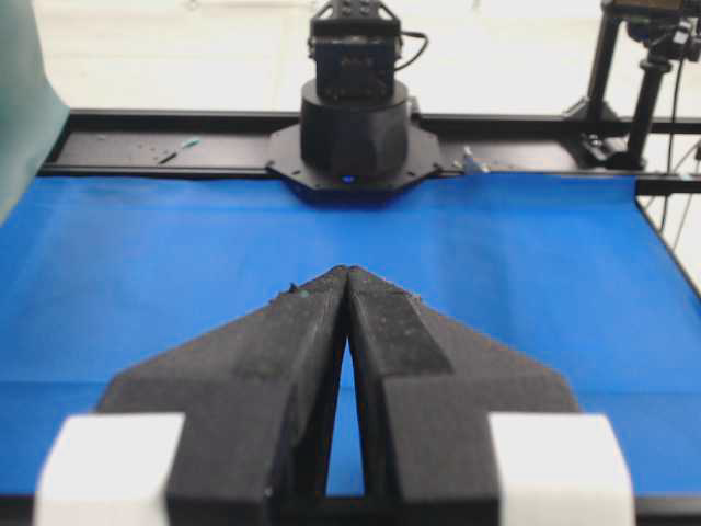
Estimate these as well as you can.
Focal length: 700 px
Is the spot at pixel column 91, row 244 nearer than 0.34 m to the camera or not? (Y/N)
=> N.
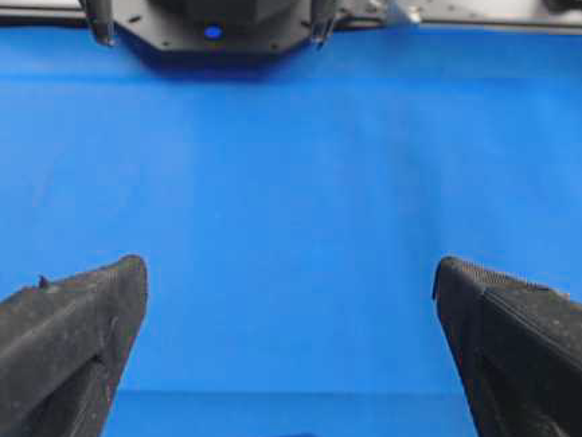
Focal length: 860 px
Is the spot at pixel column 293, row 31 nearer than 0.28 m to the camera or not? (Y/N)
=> N.
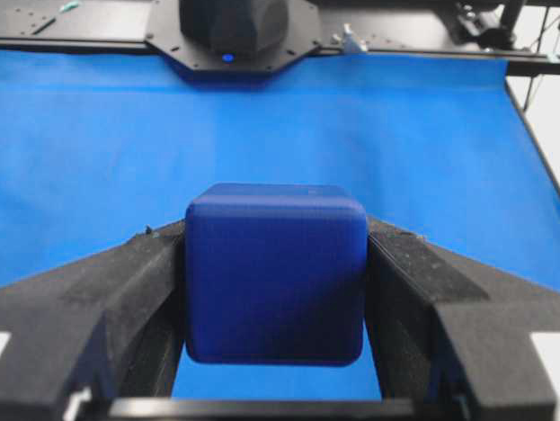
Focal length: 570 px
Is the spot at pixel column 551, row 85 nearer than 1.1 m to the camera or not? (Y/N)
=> Y.
